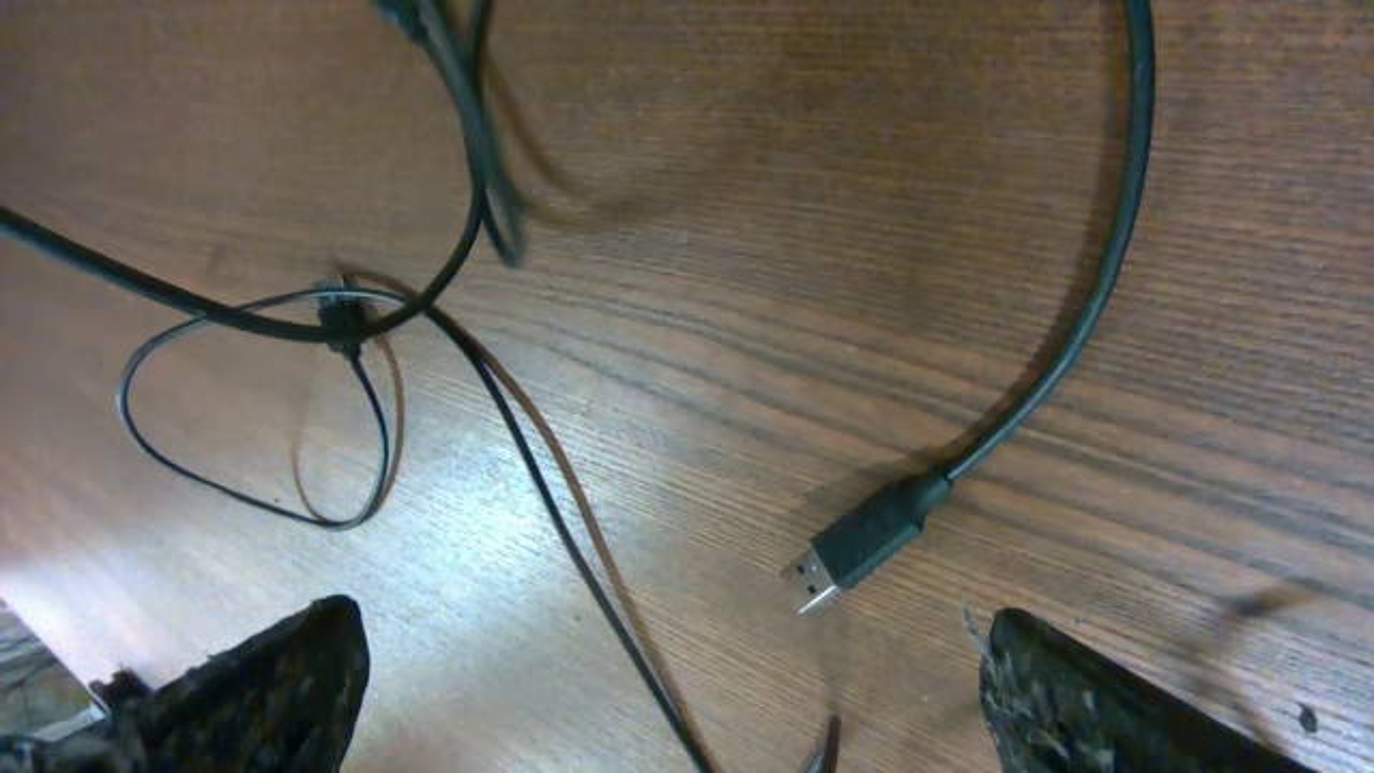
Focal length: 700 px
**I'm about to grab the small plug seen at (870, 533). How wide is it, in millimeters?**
15 millimeters or so.

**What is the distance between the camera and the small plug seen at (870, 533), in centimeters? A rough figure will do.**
The depth is 18 centimeters.

